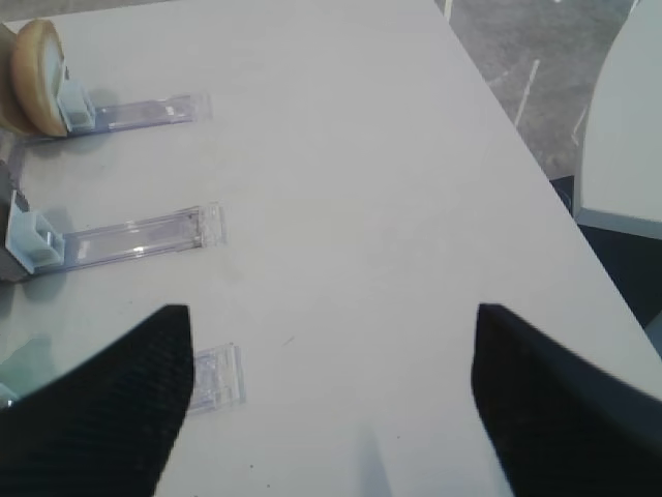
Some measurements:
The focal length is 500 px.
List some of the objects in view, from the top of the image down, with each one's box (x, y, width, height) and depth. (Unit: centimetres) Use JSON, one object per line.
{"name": "white table", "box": [0, 0, 662, 497], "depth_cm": 42.5}
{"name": "white table", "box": [574, 1, 88, 237], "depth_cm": 49.9}
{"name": "clear plastic rail", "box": [25, 93, 187, 53], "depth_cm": 48.9}
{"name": "clear plastic rail", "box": [35, 203, 189, 71], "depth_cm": 40.1}
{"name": "clear plastic rail", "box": [188, 344, 58, 69], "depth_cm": 32.4}

